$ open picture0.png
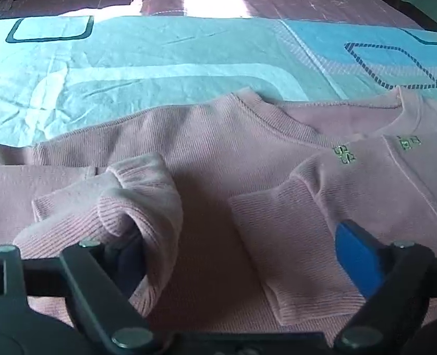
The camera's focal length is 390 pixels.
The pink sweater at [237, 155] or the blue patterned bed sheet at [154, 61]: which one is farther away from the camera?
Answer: blue patterned bed sheet
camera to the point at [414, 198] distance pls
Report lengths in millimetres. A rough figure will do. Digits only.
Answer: 259
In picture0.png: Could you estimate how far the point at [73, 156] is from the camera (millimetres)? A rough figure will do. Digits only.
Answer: 265
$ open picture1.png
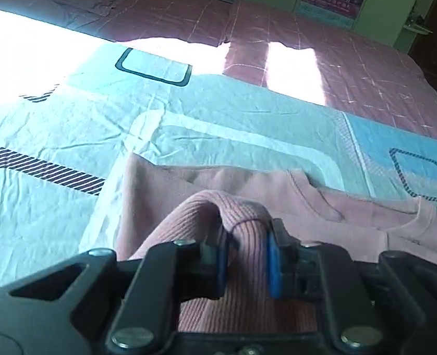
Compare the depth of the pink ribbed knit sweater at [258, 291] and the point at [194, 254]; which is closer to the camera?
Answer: point at [194, 254]
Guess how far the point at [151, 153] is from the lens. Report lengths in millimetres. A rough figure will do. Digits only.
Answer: 408
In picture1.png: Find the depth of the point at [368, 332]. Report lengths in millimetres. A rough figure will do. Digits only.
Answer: 62
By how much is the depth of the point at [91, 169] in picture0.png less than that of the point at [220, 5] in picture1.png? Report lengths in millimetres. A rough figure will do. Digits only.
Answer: 1474
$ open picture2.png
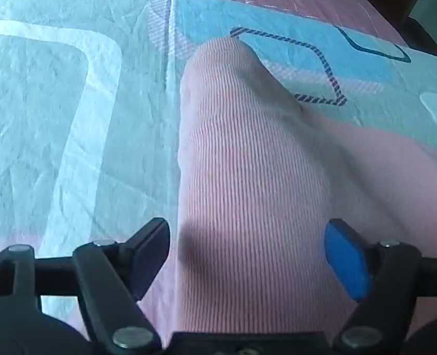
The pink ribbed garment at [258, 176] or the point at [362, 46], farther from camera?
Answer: point at [362, 46]
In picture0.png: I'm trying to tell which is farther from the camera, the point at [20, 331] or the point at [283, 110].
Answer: point at [283, 110]
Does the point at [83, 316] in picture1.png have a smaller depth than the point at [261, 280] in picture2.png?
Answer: yes
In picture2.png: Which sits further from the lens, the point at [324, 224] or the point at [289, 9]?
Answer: point at [289, 9]
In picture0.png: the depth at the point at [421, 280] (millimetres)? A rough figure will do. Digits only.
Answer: 80
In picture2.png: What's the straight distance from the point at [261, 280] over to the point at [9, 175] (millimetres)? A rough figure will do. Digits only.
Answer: 155
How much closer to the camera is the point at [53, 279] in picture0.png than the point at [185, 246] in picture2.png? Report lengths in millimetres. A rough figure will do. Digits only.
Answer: 56
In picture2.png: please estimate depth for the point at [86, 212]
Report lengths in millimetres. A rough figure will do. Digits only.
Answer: 204
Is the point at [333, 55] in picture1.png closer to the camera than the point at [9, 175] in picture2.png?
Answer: no
